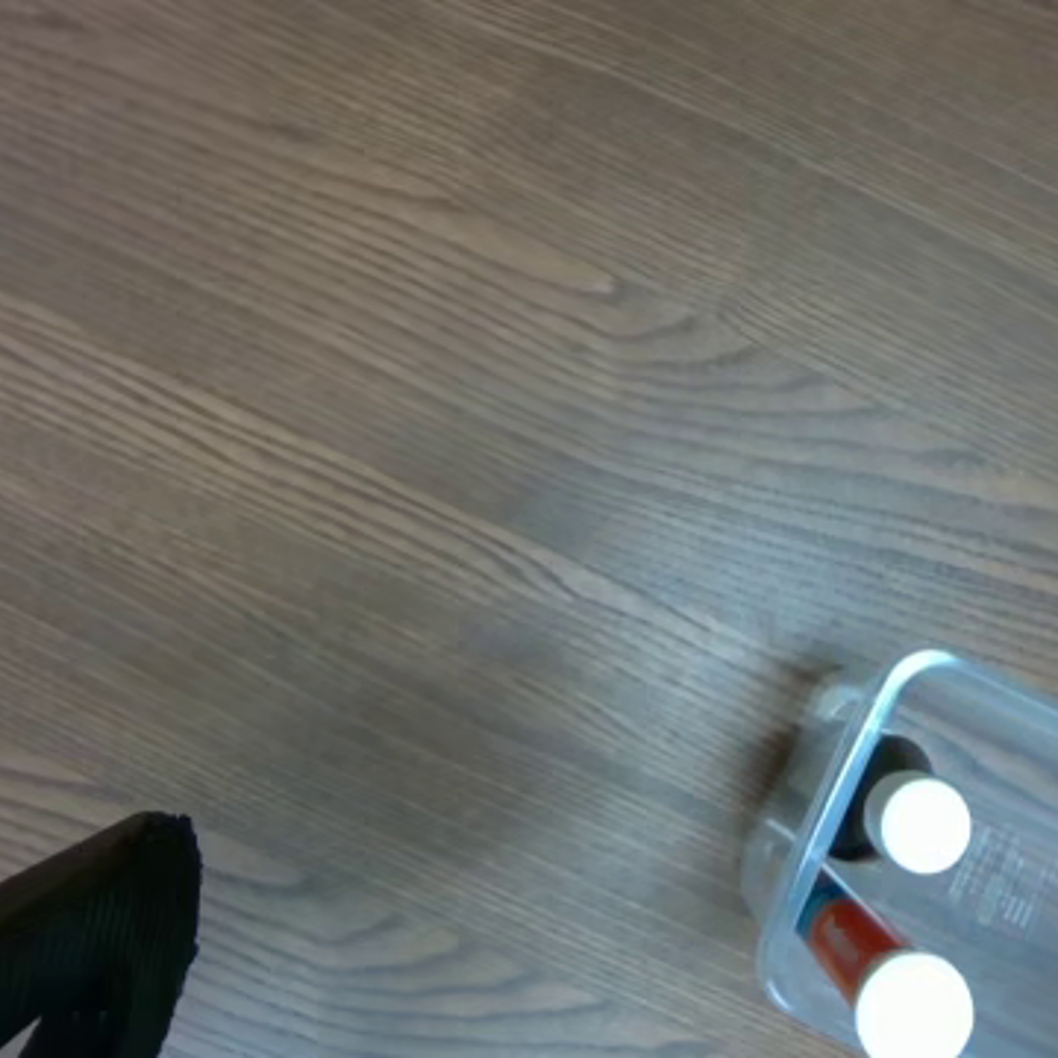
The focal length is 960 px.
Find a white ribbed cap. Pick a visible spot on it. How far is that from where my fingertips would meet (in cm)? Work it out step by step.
Where the fingertips would meet: at (641, 869), depth ≈ 9.5 cm
White ribbed cap: at (918, 997), depth ≈ 27.2 cm
Forward = object depth - fingertip depth = 27.2 - 9.5 = 17.7 cm
Right of the fingertips ≈ 7.8 cm
Down from the fingertips ≈ 10.0 cm
Straight-line distance = √(forward² + right² + down²) = √(17.7² + 7.8² + 10.0²) = 21.8 cm
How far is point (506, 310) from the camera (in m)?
0.418
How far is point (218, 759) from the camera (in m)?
0.386
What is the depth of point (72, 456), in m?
0.390
